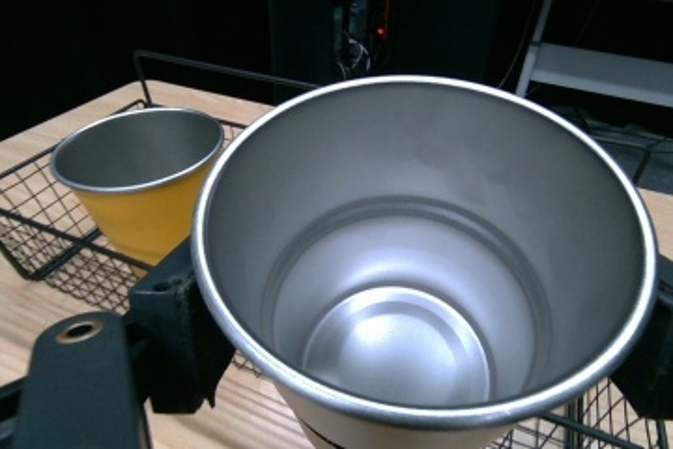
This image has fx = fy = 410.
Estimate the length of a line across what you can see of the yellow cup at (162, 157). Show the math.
Real size ≈ 8.4 cm
Edges: (91, 217), (210, 117)
Size in pixels = √((210 − 91)² + (217 − 117)²) = 155 px
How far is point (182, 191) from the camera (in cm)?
20.3
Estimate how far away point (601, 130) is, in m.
1.81
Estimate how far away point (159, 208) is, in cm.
20.2
